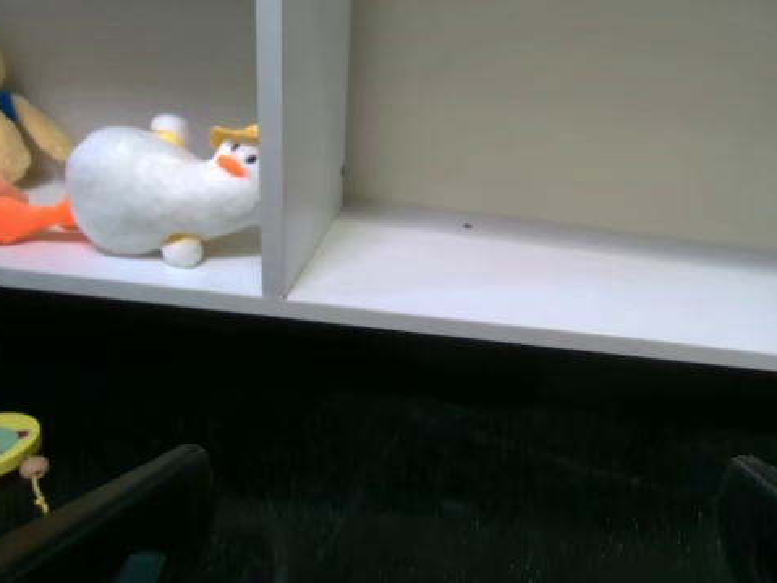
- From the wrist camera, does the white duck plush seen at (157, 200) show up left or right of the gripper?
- Left, that's it.
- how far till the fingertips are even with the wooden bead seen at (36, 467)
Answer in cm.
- About 12.6 cm along the axis.
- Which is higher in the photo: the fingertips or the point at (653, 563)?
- The fingertips are higher in the photo.
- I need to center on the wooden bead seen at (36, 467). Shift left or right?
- The answer is left.
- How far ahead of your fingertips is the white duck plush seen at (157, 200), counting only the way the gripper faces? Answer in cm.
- 21.0 cm from the fingertips.
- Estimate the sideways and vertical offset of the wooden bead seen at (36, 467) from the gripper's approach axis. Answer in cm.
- Move the gripper 23.2 cm to the left and 13.9 cm down.
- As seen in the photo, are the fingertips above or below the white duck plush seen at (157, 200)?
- The fingertips appear below the white duck plush seen at (157, 200) in the photo.
